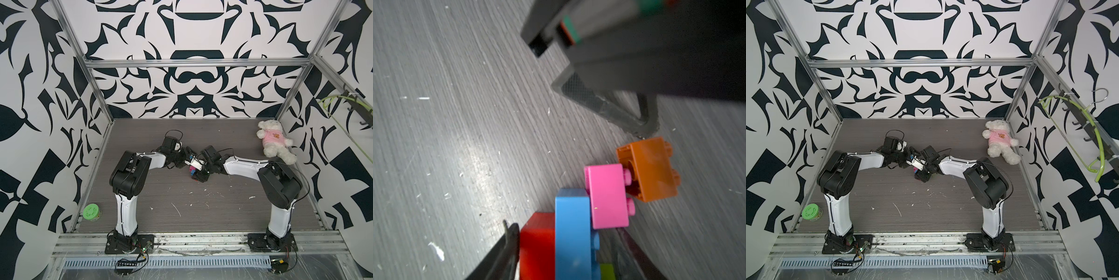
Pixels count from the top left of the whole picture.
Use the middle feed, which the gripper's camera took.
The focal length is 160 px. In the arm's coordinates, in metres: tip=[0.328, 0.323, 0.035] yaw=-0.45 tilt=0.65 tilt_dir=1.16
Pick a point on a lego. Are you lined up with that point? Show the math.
Lego: pixel (605, 195)
Spot straight below the gripper: (572, 230)
Gap right in the picture ≈ 0.018 m
Gap up in the picture ≈ 0.021 m
Picture right, in the arm's axes = (cos(yaw), sin(yaw)) = (cos(-0.45), sin(-0.45)) = (0.900, -0.435)
Picture up, in the arm's axes = (-sin(yaw), cos(yaw)) = (0.435, 0.900)
Move = gap right * picture right + gap up * picture up = 0.018 * (0.900, -0.435) + 0.021 * (0.435, 0.900) = (0.025, 0.011) m
New position = tip + move = (0.328, 0.323) + (0.025, 0.011) = (0.353, 0.334) m
Length of the move = sqrt(0.025^2 + 0.011^2) = 0.027 m
Lined up (within 0.02 m)? 0.027 >= 0.02, so no
